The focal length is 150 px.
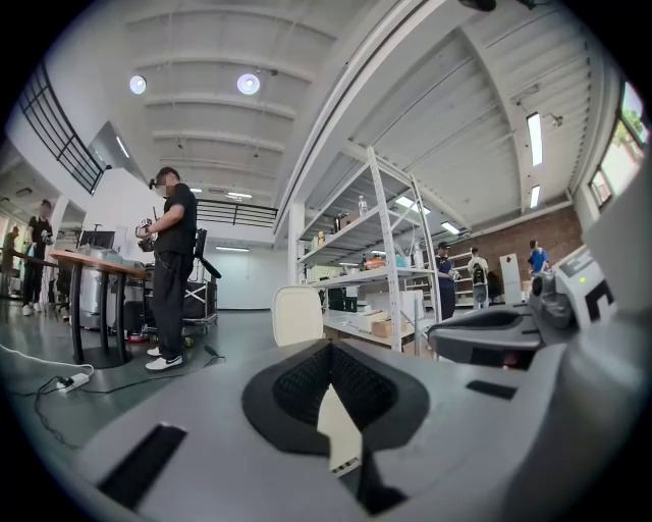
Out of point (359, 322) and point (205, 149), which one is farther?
point (205, 149)

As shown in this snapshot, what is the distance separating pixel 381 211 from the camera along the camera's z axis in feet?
3.032

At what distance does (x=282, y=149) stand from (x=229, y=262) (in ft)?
12.939

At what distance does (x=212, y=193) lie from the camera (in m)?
5.070

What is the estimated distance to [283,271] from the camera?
466.2 cm

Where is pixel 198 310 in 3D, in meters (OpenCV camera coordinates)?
(-1.918, 0.720, 1.820)

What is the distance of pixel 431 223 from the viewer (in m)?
3.909

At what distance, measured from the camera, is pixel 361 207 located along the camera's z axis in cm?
116.0

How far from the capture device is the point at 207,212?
3.783 m

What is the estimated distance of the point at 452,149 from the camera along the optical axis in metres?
1.623

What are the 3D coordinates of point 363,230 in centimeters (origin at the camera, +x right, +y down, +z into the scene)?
(31.0, -27.3, 132.4)

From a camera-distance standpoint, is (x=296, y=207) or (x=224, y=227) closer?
(x=296, y=207)

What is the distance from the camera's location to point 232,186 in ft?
17.818

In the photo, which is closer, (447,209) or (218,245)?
(447,209)

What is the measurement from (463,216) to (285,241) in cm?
540.8

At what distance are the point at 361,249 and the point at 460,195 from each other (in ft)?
10.126

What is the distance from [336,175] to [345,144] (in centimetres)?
66.8

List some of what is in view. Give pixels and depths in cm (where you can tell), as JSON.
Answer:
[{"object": "person", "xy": [173, 271]}, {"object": "raised lid", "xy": [296, 315], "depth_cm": 53.5}]
